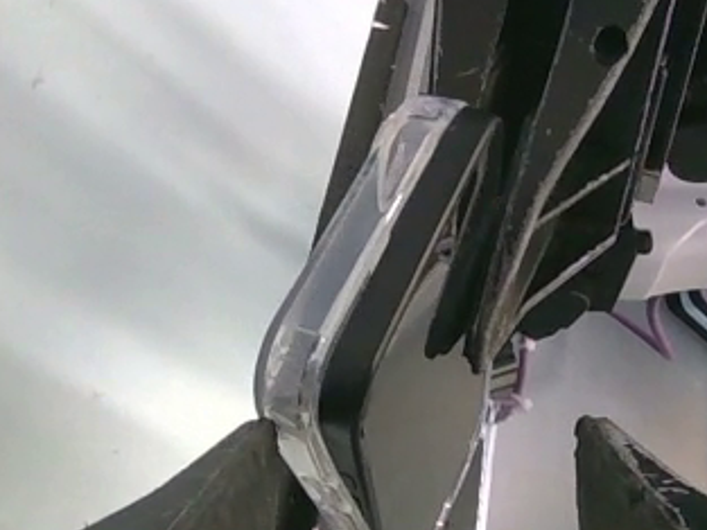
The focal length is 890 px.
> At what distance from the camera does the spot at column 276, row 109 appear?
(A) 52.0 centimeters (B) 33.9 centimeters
A
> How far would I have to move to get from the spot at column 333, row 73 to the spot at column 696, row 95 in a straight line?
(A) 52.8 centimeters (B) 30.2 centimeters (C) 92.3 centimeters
B
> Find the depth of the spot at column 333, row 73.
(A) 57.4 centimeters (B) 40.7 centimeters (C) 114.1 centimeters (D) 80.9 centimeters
A
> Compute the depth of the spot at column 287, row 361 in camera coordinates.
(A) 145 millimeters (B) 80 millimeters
A
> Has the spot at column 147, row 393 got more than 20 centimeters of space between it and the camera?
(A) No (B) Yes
B
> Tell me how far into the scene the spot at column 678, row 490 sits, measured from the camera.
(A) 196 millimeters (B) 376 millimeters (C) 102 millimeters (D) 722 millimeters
C
